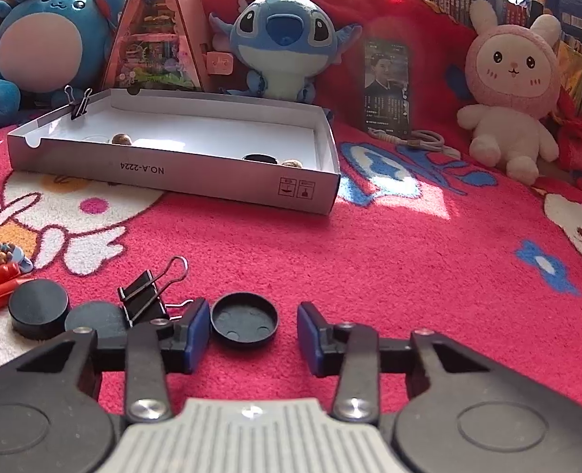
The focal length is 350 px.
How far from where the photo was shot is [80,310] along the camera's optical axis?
0.493ft

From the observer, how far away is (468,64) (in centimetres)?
47.9

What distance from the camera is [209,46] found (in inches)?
19.01

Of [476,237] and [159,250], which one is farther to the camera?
[476,237]

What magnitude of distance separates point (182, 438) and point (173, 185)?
0.786 feet

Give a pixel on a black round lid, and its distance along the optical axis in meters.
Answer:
[244,321], 0.156 meters

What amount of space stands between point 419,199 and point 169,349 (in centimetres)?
29.3

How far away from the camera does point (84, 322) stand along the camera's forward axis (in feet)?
0.48

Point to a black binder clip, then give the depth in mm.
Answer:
(148, 297), 157 mm

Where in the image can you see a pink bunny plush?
[511, 94]

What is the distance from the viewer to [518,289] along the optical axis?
0.23 meters

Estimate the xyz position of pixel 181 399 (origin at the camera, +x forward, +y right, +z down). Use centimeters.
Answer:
(13.2, -4.4, 6.8)

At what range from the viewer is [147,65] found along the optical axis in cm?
44.7

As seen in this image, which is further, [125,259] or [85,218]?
[85,218]

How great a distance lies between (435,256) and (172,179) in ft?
0.68

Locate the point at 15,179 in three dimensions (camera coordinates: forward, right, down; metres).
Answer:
(0.248, -0.246, -0.049)

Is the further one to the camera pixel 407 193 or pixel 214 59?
pixel 214 59

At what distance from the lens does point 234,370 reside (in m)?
0.15

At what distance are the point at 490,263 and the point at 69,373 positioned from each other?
282 millimetres

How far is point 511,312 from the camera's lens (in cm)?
20.6
